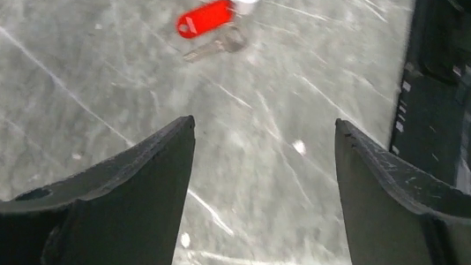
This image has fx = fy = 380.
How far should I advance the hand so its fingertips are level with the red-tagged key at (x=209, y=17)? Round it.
Close to 15 cm.
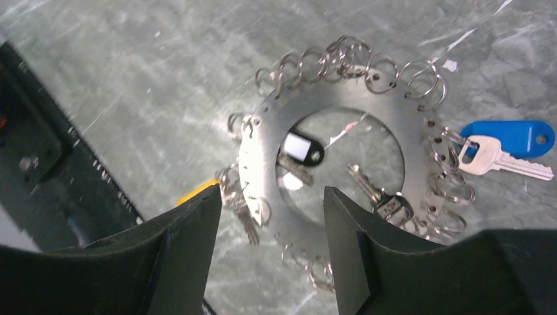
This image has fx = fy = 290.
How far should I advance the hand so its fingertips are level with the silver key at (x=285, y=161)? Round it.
Close to 5 cm.
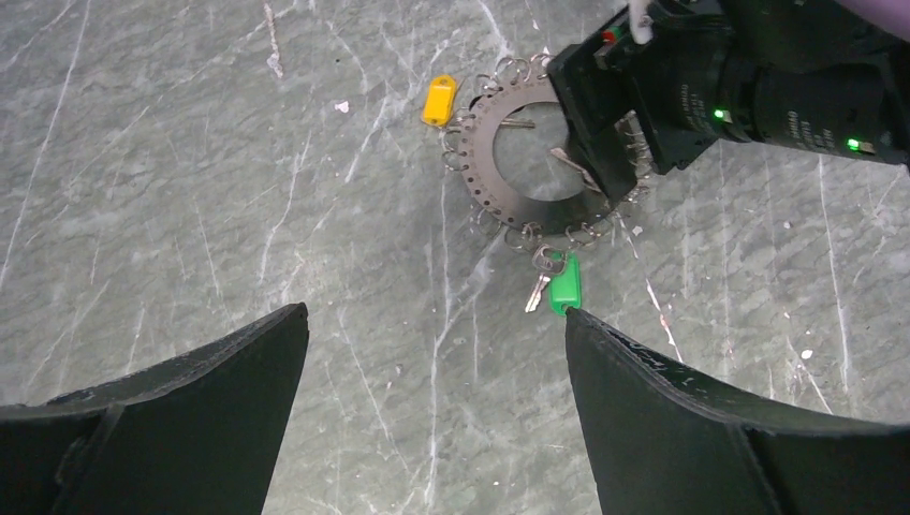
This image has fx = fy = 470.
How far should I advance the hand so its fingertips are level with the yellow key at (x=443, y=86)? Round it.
Close to 28 cm.
